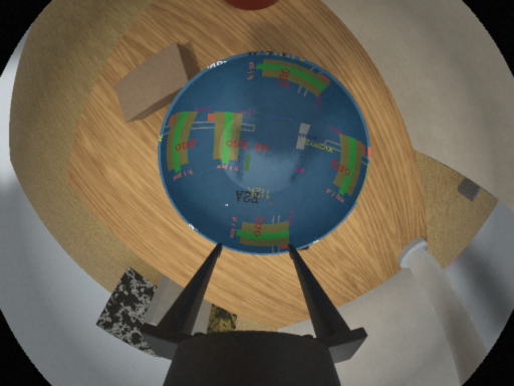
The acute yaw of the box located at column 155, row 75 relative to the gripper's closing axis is 18°.
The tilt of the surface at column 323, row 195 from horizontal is 55°.
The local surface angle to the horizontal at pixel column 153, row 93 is 0°.
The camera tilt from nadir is 28°.
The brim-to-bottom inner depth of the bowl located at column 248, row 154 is 6.9 cm.
